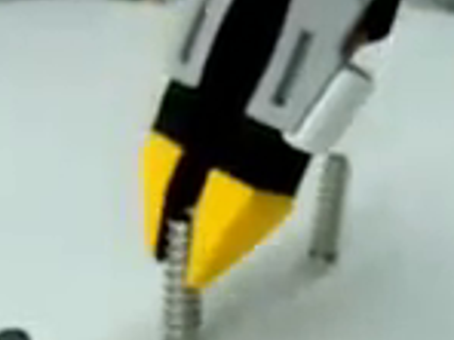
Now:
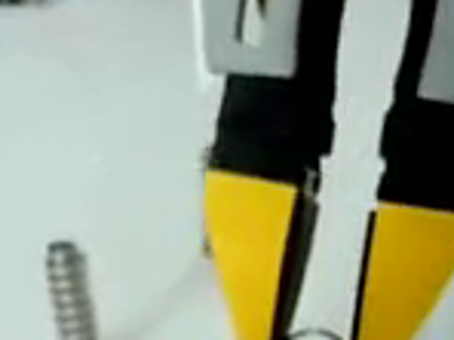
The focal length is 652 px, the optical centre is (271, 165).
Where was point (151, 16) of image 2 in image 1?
hidden
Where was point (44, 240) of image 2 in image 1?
hidden
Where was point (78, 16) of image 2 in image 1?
hidden
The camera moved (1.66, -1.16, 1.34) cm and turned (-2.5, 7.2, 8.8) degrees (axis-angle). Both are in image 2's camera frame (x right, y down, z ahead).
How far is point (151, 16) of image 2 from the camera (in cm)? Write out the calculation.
Match in image 1: hidden, so can't triangulate
Estimated depth ~ 100.9 cm
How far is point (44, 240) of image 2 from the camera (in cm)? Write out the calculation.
Match in image 1: hidden, so can't triangulate
Estimated depth ~ 34.7 cm
